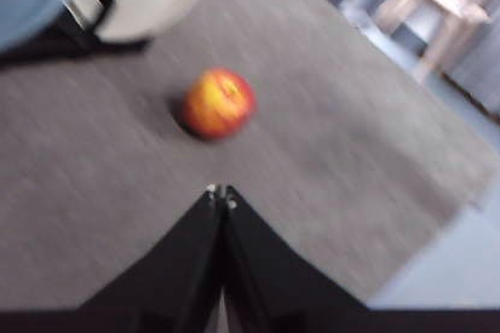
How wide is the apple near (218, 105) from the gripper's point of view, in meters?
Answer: About 0.066 meters across.
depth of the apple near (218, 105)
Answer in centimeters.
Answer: I'd say 54.8 centimeters.
